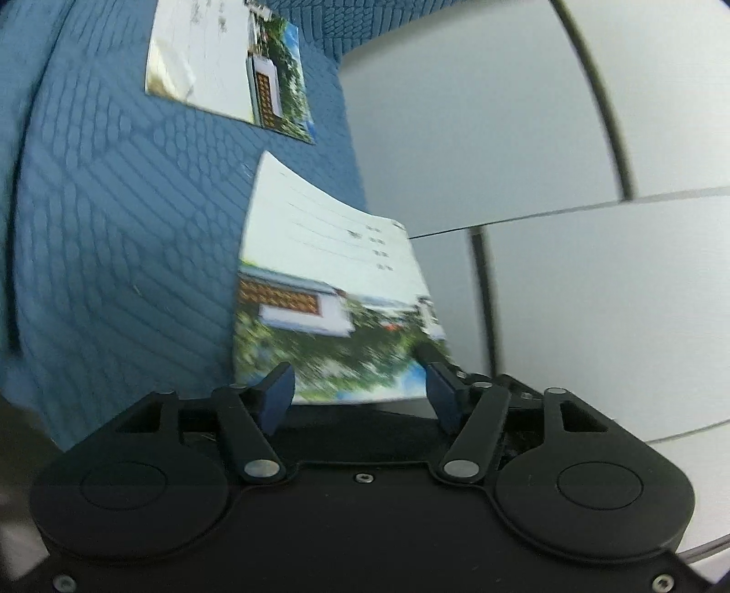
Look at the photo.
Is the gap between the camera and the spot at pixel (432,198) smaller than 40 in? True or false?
true
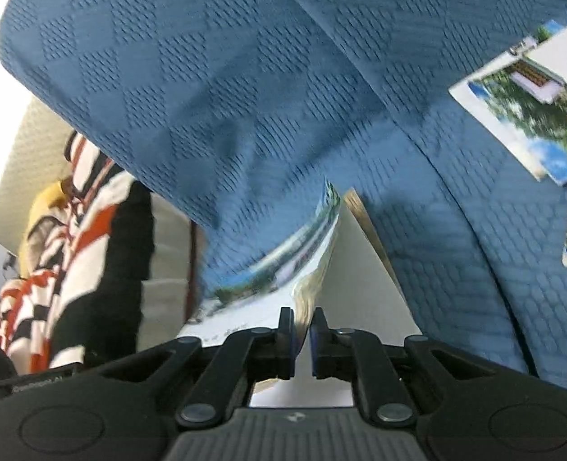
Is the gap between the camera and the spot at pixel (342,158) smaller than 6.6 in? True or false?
false
